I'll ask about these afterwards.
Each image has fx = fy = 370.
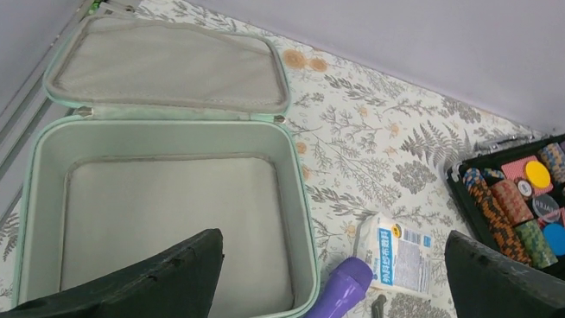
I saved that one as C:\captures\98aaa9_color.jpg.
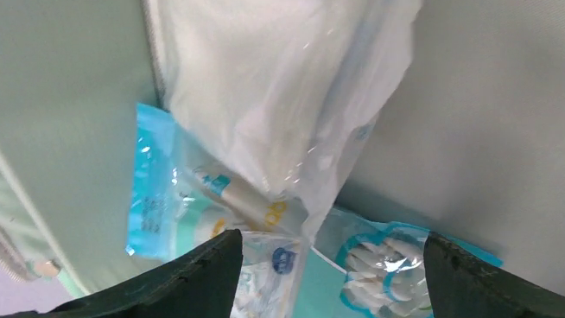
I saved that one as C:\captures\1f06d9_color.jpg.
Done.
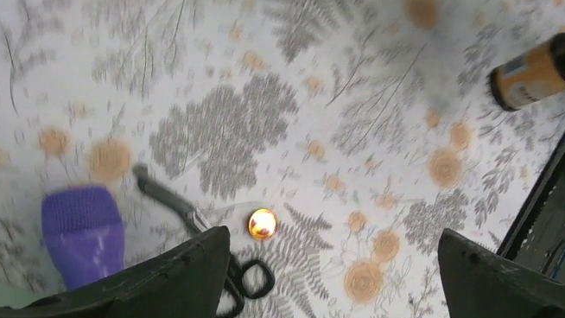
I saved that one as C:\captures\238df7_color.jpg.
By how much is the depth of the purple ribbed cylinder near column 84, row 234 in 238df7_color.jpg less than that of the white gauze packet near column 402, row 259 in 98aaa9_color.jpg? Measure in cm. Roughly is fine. 25
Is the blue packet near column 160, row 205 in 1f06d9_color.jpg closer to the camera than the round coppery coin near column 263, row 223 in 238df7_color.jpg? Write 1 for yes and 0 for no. 1
